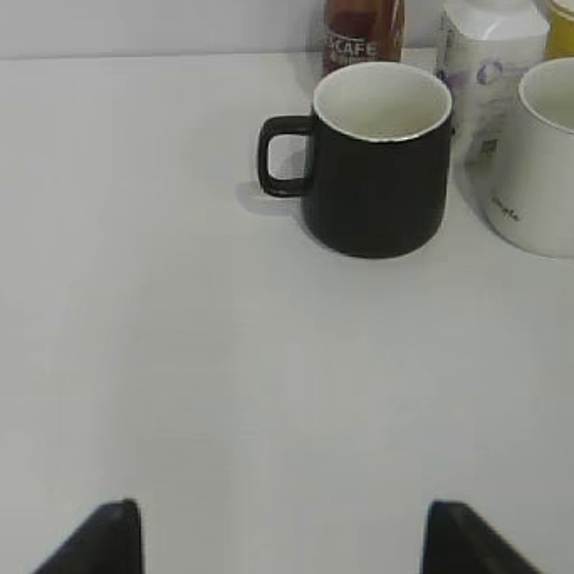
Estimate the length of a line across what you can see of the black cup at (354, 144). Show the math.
Real span ≈ 11.7 cm
Opposite edges: (346, 255), (360, 63)
Apparent span = √((360 - 346)² + (255 - 63)²) = 193 px
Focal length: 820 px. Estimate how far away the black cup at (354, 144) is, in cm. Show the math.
Depth = focal length × real span / apparent span = 820 × 11.7 / 193 = 49.7 cm
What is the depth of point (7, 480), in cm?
40.0
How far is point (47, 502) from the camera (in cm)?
39.2
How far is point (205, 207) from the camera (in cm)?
54.0
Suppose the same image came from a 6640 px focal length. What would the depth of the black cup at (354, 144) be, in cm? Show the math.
Depth = focal length × real span / apparent span = 6640 × 11.7 / 193 = 402.5 cm
